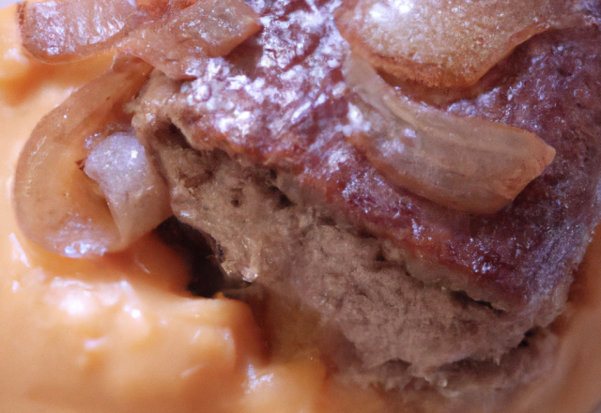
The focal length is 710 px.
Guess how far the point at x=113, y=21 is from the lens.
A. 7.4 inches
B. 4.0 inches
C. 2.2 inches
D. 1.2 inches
B. 4.0 inches
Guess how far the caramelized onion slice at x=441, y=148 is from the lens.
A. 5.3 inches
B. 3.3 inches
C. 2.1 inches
B. 3.3 inches
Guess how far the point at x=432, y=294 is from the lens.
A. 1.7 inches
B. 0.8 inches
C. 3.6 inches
C. 3.6 inches
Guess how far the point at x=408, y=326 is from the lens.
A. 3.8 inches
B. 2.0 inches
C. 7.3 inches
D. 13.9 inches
A. 3.8 inches
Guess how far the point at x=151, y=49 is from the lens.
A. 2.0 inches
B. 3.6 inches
B. 3.6 inches
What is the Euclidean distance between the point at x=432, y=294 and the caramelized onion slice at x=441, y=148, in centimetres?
1.9 centimetres
